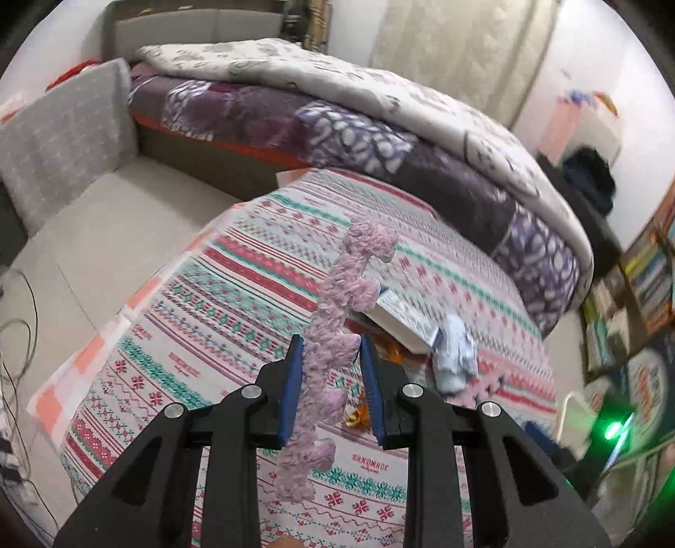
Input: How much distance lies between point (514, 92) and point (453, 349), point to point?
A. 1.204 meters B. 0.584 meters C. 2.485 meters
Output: C.
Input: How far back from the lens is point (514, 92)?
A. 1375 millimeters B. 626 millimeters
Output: A.
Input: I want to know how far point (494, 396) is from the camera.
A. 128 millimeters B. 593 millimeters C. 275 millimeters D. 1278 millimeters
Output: C.
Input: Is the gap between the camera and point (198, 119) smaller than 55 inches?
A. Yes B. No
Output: A.
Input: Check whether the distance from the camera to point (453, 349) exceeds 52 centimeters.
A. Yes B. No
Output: B.
